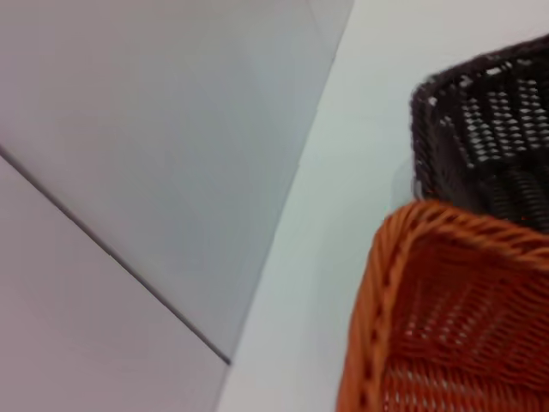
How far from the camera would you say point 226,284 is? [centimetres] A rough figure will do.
47 centimetres.
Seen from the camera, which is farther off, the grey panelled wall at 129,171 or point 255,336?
Point 255,336.
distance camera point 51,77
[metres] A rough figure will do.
0.29 metres.
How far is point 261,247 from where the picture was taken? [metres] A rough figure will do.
0.53 metres.
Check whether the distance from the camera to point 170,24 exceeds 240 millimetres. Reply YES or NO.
YES.
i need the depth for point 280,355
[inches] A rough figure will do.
18 inches.
